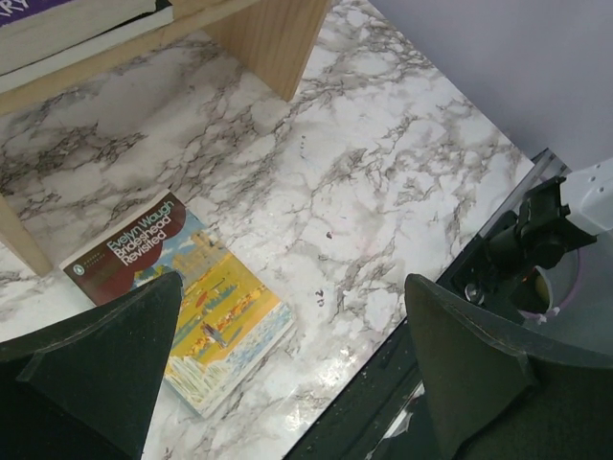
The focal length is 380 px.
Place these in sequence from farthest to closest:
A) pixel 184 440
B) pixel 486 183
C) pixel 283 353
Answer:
pixel 486 183, pixel 283 353, pixel 184 440

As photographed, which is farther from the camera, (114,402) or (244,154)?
(244,154)

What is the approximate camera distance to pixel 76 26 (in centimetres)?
20.2

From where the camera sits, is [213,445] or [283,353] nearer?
[213,445]

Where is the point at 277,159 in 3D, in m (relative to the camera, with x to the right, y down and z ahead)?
(-0.044, -0.102, 0.509)

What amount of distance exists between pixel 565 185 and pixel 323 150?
1.004 feet

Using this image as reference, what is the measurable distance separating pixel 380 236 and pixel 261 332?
22.0cm

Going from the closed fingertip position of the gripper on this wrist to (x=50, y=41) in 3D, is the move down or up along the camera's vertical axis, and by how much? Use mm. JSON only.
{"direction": "up", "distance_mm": 121}

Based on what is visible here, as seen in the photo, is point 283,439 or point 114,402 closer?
point 114,402

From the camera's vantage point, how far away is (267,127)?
527 millimetres

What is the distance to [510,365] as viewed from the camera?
0.072m

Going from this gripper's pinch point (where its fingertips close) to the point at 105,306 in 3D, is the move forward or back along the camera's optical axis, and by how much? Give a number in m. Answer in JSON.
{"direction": "back", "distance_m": 0.042}

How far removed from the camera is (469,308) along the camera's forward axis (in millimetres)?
105

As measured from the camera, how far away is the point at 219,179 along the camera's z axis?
466mm

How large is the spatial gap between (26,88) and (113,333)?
183 millimetres

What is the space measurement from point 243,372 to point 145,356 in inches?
10.23

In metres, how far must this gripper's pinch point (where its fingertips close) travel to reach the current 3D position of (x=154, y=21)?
0.207

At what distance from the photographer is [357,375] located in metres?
0.422

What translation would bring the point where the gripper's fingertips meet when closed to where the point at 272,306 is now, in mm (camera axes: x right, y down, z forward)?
(-32, 55, 240)

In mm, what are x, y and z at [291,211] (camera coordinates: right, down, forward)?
(-23, -30, 481)

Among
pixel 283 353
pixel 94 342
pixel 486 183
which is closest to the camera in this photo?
pixel 94 342

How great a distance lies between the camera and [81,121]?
17.28 inches

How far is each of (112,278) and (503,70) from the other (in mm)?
730

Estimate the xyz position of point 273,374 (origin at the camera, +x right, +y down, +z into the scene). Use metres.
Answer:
(-0.038, 0.145, 0.389)

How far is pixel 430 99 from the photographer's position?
2.236ft

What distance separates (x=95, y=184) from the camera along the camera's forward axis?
0.412 metres

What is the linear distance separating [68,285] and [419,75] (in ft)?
2.158
